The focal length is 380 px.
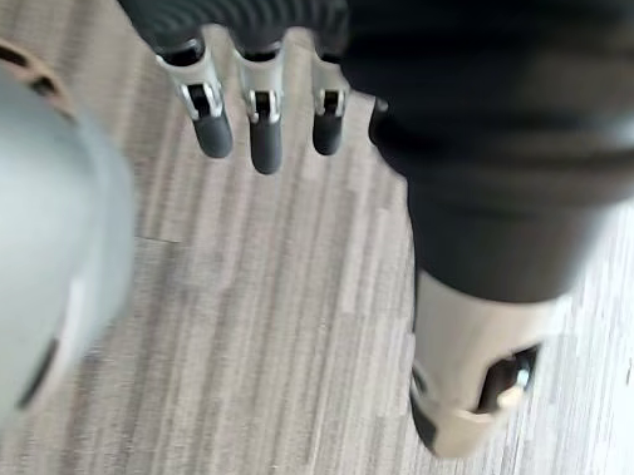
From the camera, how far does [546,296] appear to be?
2.44 inches

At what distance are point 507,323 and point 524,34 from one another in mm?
44

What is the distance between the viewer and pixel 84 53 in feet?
1.601

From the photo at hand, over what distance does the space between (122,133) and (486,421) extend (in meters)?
0.567

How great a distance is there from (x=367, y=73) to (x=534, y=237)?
3.4 centimetres

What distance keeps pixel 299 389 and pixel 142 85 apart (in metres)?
0.577

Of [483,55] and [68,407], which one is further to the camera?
[68,407]

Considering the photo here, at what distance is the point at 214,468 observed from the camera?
0.635 metres

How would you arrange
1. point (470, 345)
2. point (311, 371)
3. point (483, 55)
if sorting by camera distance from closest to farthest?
point (483, 55) < point (470, 345) < point (311, 371)

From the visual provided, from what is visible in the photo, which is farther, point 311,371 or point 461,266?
point 311,371

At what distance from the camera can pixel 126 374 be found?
1.794ft

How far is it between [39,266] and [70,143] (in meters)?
0.048

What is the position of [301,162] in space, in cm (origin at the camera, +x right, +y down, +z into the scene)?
(-2.7, -13.9, 68.7)

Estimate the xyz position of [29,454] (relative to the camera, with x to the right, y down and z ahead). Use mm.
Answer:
(-372, 280, 487)

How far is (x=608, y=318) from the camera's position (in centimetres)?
142.3

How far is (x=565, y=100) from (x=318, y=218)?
668 mm

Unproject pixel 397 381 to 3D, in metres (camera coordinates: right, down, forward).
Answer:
(0.177, 0.317, 0.854)

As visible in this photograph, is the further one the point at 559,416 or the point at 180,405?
the point at 559,416

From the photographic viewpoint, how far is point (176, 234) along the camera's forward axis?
1.874 feet

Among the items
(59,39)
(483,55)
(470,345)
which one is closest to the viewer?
(483,55)

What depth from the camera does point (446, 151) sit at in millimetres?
54

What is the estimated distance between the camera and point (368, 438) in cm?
81.9

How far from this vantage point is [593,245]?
5.8 cm
